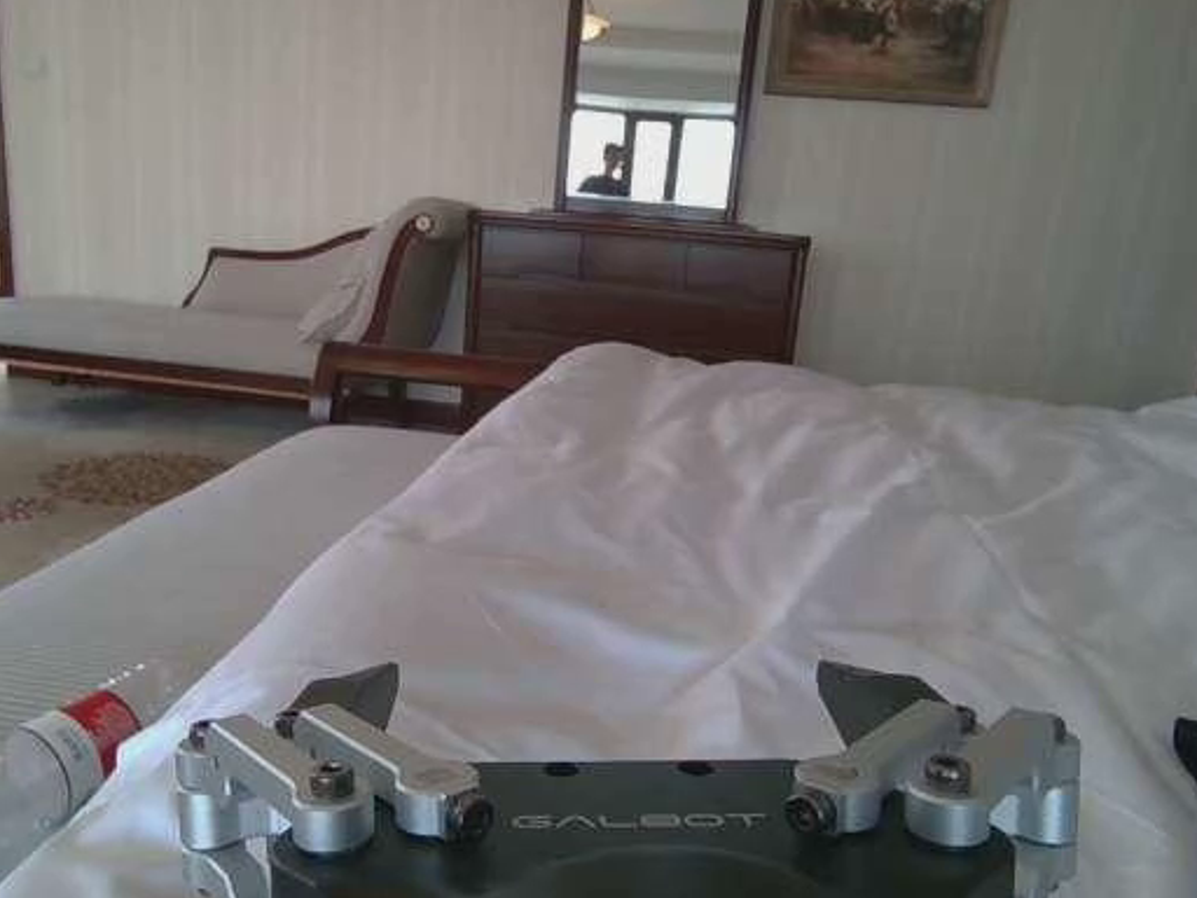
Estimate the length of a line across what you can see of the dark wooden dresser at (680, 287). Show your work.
Real size ≈ 113.3 cm
Opposite edges: (471, 287), (803, 287)
Size in the image = 803 − 471 = 332 px
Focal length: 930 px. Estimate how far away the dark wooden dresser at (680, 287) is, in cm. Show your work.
Depth = focal length × real size ÷ size in the image = 930 × 113.3 ÷ 332 = 317.4 cm
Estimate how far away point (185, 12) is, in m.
3.580
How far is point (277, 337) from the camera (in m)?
3.184
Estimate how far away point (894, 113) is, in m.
3.353
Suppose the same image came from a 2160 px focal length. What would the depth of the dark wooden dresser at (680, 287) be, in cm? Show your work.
Depth = focal length × real size ÷ size in the image = 2160 × 113.3 ÷ 332 = 737.1 cm
